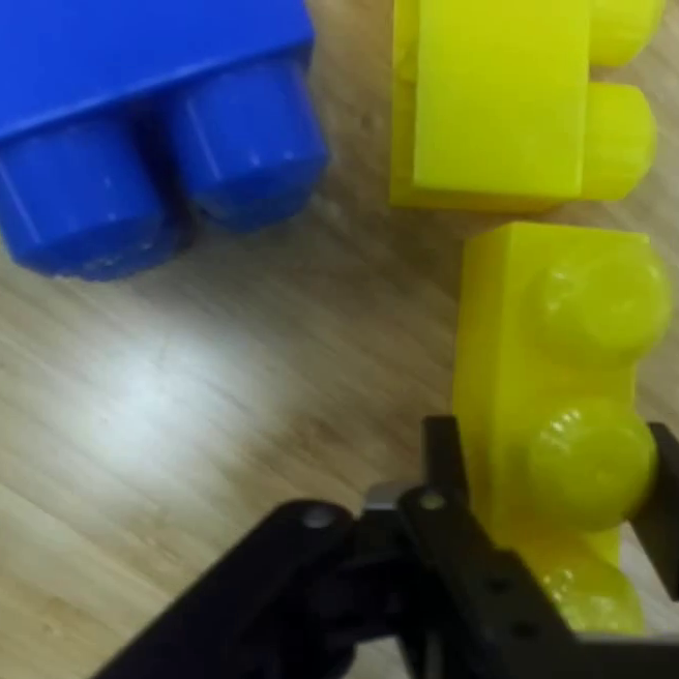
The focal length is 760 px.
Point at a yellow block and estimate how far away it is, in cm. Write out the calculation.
Location: (523, 138)
Endpoints: (393, 105), (647, 105)
Apparent size = 647 - 393 = 254 px
Actual size ≈ 5.6 cm
Distance = focal length × actual size / apparent size = 760 × 5.6 / 254 = 16.8 cm
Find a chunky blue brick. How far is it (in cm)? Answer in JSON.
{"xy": [104, 105], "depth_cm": 11.5}
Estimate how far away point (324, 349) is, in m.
0.186
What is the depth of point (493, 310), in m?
0.162
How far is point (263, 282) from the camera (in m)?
0.182
